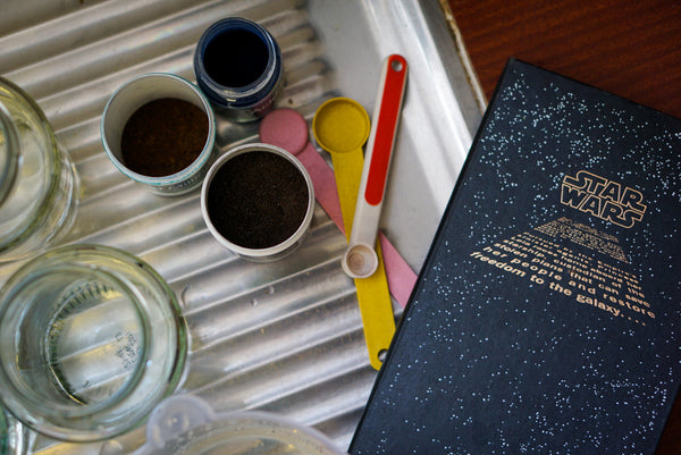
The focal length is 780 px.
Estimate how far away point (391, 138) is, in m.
0.356
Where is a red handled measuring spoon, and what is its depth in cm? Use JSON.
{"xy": [375, 170], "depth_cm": 35.4}
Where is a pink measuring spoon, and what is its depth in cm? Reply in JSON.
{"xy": [326, 190], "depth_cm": 35.9}
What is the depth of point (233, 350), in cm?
35.0
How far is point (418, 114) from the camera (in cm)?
36.1
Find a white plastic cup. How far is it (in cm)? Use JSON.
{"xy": [135, 102], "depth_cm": 34.6}
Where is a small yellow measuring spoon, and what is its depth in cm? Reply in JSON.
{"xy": [349, 166], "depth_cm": 36.1}
